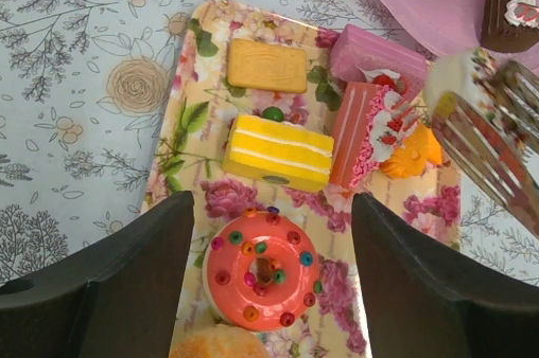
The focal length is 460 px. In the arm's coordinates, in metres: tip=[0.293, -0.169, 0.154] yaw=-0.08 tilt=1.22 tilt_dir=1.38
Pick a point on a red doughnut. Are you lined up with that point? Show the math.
Red doughnut: pixel (263, 306)
Going straight down, the gripper lands at: (215, 241)
Gap right in the picture ~ 0.028 m
Gap up in the picture ~ -0.035 m
Picture right, in the arm's axes = (cos(yaw), sin(yaw)) = (cos(-0.08), sin(-0.08)) = (0.997, -0.080)
Picture up, in the arm's axes = (-sin(yaw), cos(yaw)) = (0.080, 0.997)
Move = gap right * picture right + gap up * picture up = 0.028 * (0.997, -0.080) + (-0.035) * (0.080, 0.997) = (0.025, -0.037) m
Goal = tip + move = (0.293, -0.169) + (0.025, -0.037) = (0.318, -0.206) m
Distance to move = sqrt(0.025**2 + (-0.037)**2) = 0.045 m
Lined up (within 0.02 m)? 0.045 >= 0.02, so no
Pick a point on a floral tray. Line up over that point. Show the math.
Floral tray: pixel (319, 352)
Going straight down, the gripper lands at: (215, 241)
Gap right in the picture ~ 0.072 m
Gap up in the picture ~ -0.061 m
Picture right, in the arm's axes = (cos(yaw), sin(yaw)) = (cos(-0.08), sin(-0.08)) = (0.997, -0.080)
Picture up, in the arm's axes = (-sin(yaw), cos(yaw)) = (0.080, 0.997)
Move = gap right * picture right + gap up * picture up = 0.072 * (0.997, -0.080) + (-0.061) * (0.080, 0.997) = (0.067, -0.067) m
Goal = tip + move = (0.293, -0.169) + (0.067, -0.067) = (0.360, -0.236) m
Distance to move = sqrt(0.067**2 + (-0.067)**2) = 0.095 m
Lined up before the move (within 0.02 m)? 0.095 >= 0.02, so no
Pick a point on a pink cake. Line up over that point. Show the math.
Pink cake: pixel (376, 121)
Going straight down, the gripper lands at: (215, 241)
Gap right in the picture ~ 0.094 m
Gap up in the picture ~ 0.076 m
Picture right, in the arm's axes = (cos(yaw), sin(yaw)) = (cos(-0.08), sin(-0.08)) = (0.997, -0.080)
Picture up, in the arm's axes = (-sin(yaw), cos(yaw)) = (0.080, 0.997)
Move = gap right * picture right + gap up * picture up = 0.094 * (0.997, -0.080) + 0.076 * (0.080, 0.997) = (0.100, 0.068) m
Goal = tip + move = (0.293, -0.169) + (0.100, 0.068) = (0.393, -0.101) m
Distance to move = sqrt(0.100**2 + 0.068**2) = 0.121 m
Lined up before the move (within 0.02 m)? 0.121 >= 0.02, so no
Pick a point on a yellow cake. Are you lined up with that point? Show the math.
Yellow cake: pixel (279, 155)
Going straight down, the gripper lands at: (215, 241)
Gap right in the picture ~ 0.037 m
Gap up in the picture ~ 0.053 m
Picture right, in the arm's axes = (cos(yaw), sin(yaw)) = (cos(-0.08), sin(-0.08)) = (0.997, -0.080)
Picture up, in the arm's axes = (-sin(yaw), cos(yaw)) = (0.080, 0.997)
Move = gap right * picture right + gap up * picture up = 0.037 * (0.997, -0.080) + 0.053 * (0.080, 0.997) = (0.041, 0.050) m
Goal = tip + move = (0.293, -0.169) + (0.041, 0.050) = (0.334, -0.119) m
Distance to move = sqrt(0.041**2 + 0.050**2) = 0.065 m
Lined up (within 0.02 m)? 0.065 >= 0.02, so no
